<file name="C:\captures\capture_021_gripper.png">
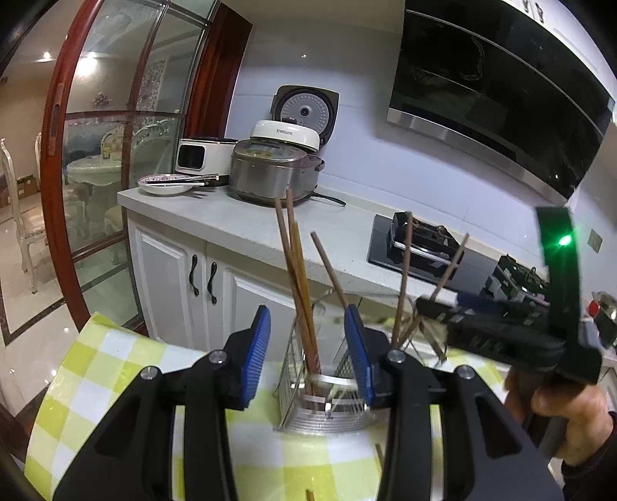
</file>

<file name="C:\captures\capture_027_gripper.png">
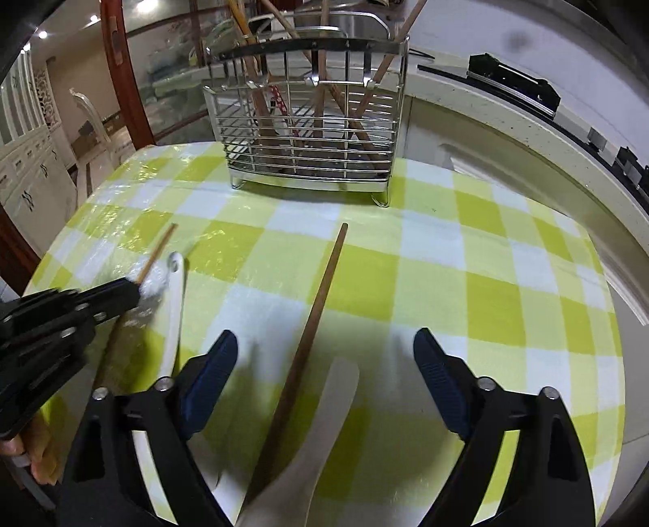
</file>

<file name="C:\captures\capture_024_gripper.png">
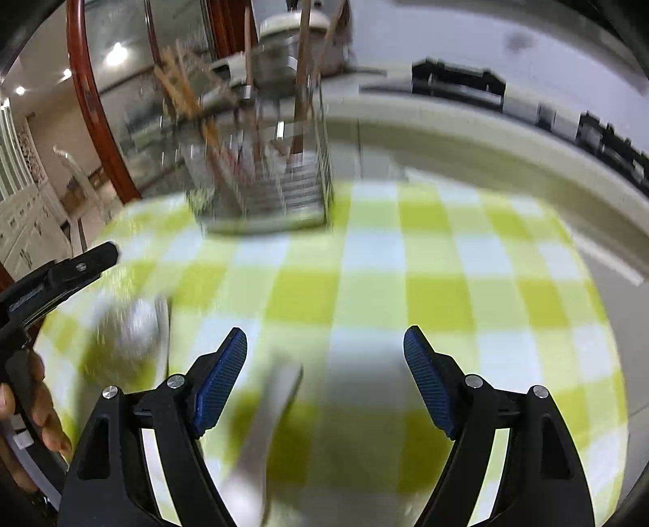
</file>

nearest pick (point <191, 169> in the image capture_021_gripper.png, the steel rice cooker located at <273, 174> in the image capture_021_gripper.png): The steel rice cooker located at <273, 174> in the image capture_021_gripper.png
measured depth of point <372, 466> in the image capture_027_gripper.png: 103mm
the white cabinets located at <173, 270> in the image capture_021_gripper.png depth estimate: 625mm
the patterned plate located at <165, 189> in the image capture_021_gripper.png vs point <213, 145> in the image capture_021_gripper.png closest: The patterned plate located at <165, 189> in the image capture_021_gripper.png
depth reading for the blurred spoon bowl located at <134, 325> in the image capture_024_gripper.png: 203mm
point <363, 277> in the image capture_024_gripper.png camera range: 215mm
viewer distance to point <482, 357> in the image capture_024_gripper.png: 150mm
